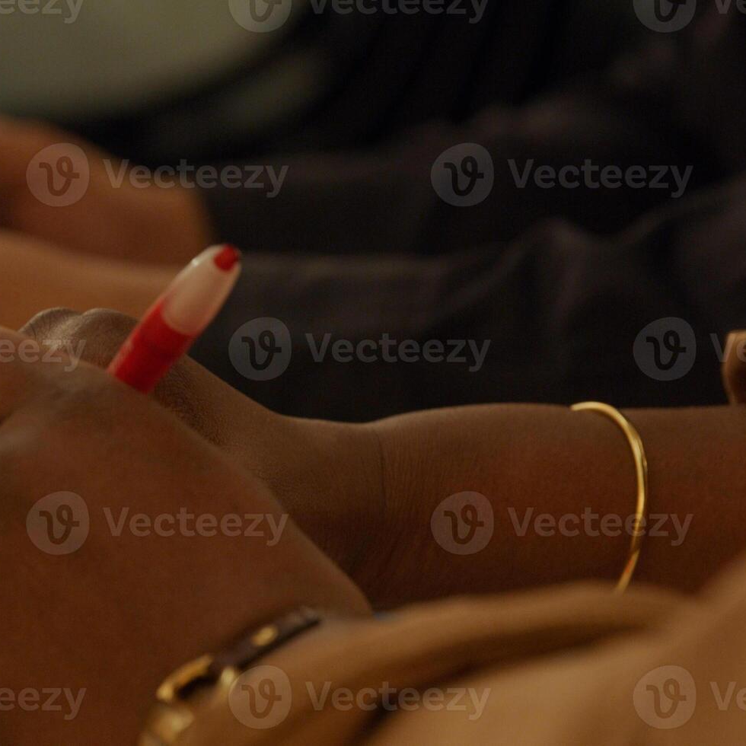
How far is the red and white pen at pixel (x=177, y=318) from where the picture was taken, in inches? 19.7
